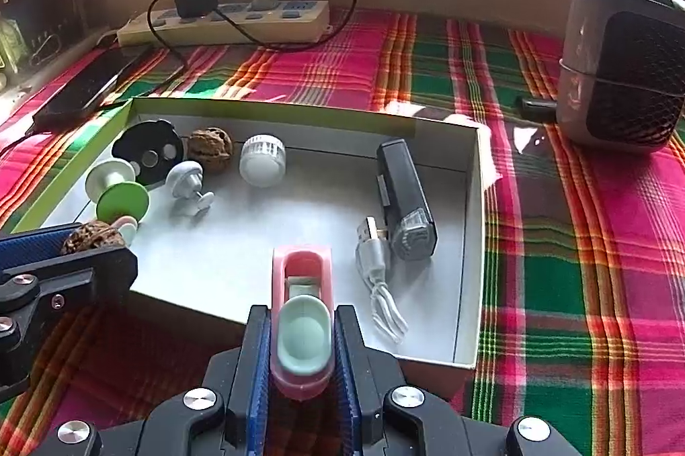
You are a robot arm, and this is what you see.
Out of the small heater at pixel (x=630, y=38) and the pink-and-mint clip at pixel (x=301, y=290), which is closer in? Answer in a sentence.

Comparing how far the small heater at pixel (x=630, y=38) and the pink-and-mint clip at pixel (x=301, y=290) are from the camera, the nearer is the pink-and-mint clip.

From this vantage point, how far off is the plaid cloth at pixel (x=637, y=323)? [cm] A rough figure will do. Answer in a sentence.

The distance from the camera to the plaid cloth at pixel (x=637, y=323) is 16 centimetres.

